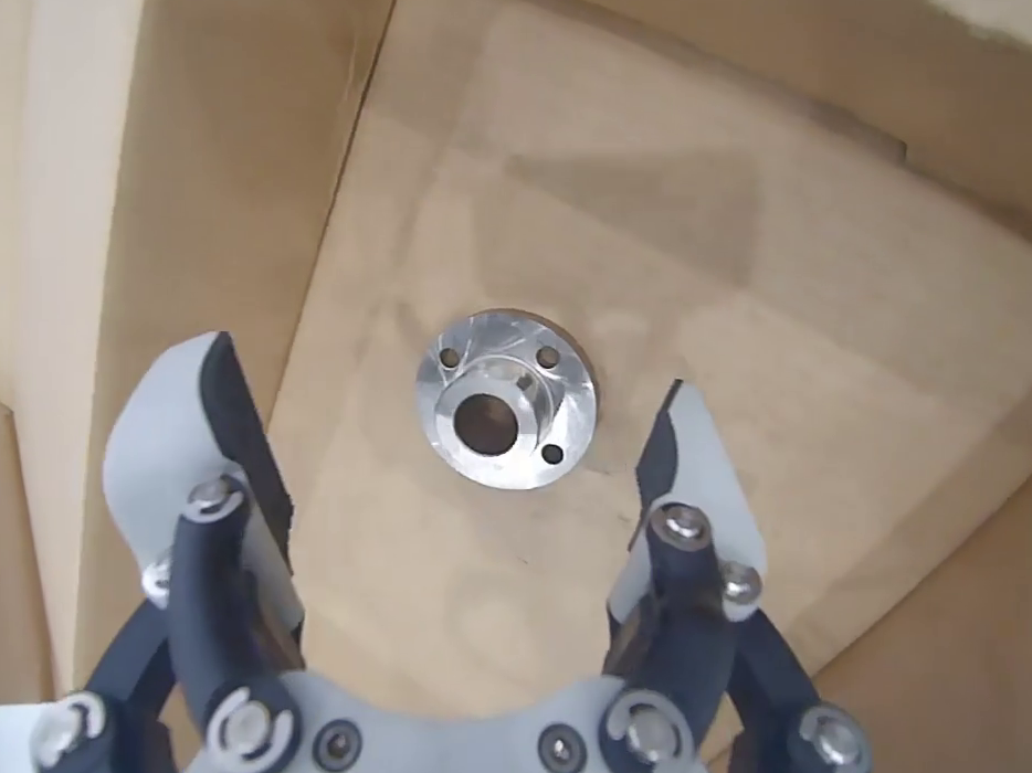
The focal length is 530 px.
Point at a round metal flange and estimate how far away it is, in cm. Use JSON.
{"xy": [504, 412], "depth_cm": 14.7}
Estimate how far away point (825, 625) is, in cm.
14.9
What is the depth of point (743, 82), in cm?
11.7
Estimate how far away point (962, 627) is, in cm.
11.9
